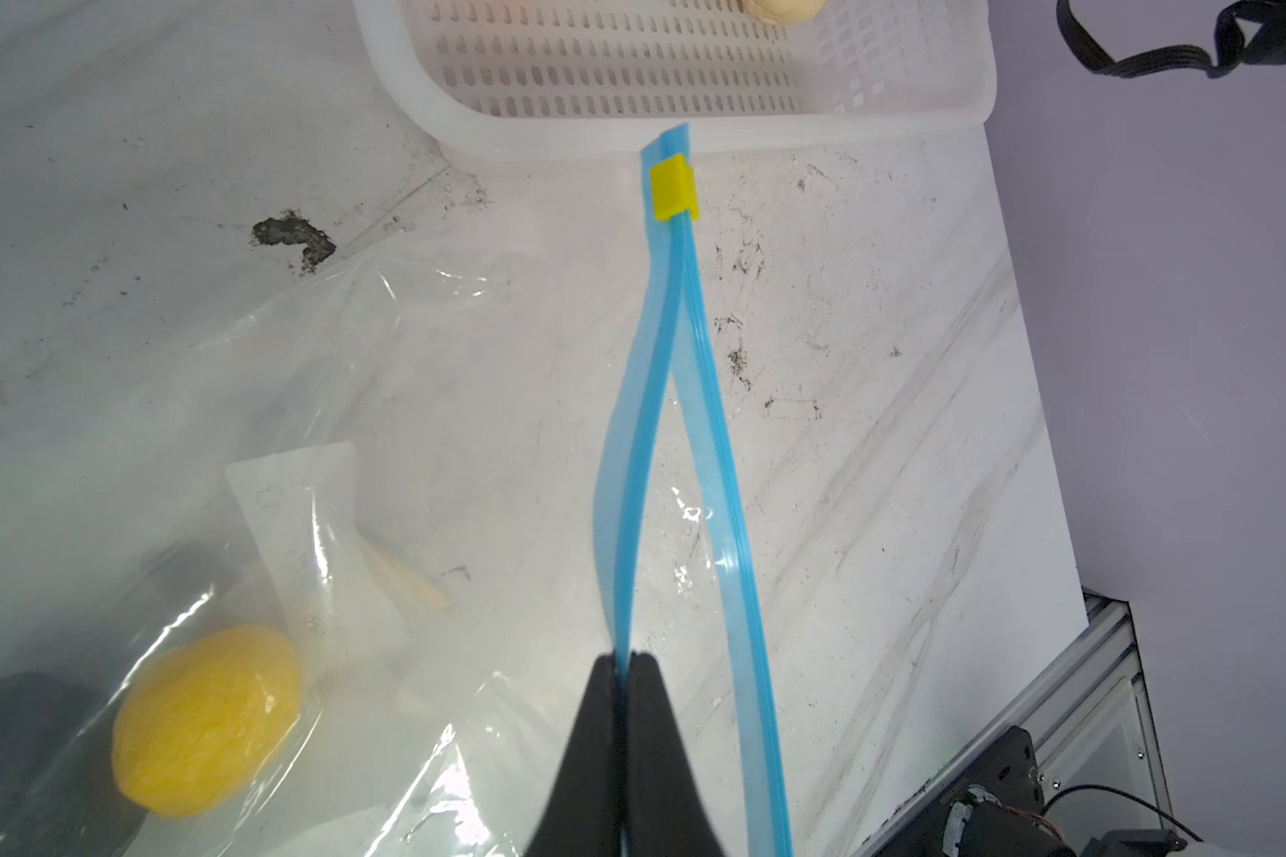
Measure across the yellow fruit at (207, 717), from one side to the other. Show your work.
Real size: about 5.5 cm
Opposite edges: (147, 668), (263, 764)
Size in pixels = sqrt((263 - 147)^2 + (764 - 668)^2) = 151 px
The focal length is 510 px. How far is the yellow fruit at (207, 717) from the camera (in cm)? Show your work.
Depth = focal length * real size / size in pixels = 510 * 5.5 / 151 = 18.6 cm
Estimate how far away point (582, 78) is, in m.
0.30
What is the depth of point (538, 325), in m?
0.28
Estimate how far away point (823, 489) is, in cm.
36.5
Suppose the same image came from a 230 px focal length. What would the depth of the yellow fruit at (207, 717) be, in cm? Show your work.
Depth = focal length * real size / size in pixels = 230 * 5.5 / 151 = 8.4 cm
